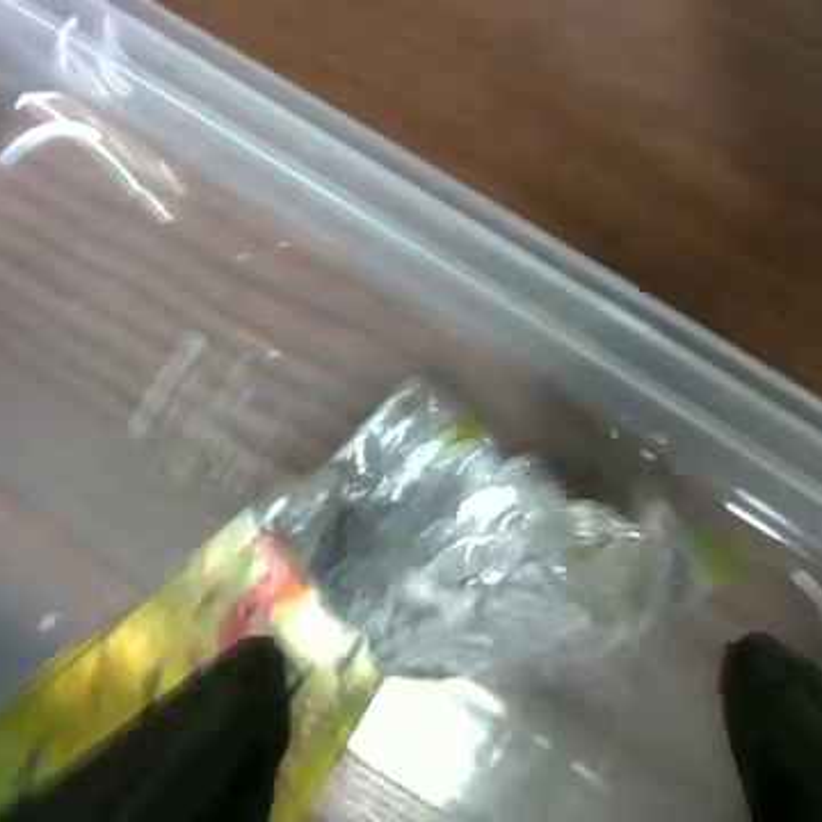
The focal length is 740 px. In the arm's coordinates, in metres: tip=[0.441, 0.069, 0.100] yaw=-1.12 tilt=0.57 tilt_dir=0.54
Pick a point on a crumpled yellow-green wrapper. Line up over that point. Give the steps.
Crumpled yellow-green wrapper: pixel (368, 574)
Where the gripper would land: (517, 581)
Gap right in the picture ≈ -0.039 m
Gap up in the picture ≈ 0.001 m
Picture right, in the arm's axes = (cos(yaw), sin(yaw)) = (cos(-1.12), sin(-1.12)) = (0.436, -0.900)
Picture up, in the arm's axes = (-sin(yaw), cos(yaw)) = (0.900, 0.436)
Move = gap right × picture right + gap up × picture up = -0.039 × (0.436, -0.900) + 0.001 × (0.900, 0.436) = (-0.016, 0.036) m
Target = tip + move = (0.441, 0.069) + (-0.016, 0.036) = (0.425, 0.105) m
Length of the move = √((-0.016)² + 0.036²) = 0.039 m
Lined up before moving (within 0.02 m)? 0.039 ≥ 0.02, so no
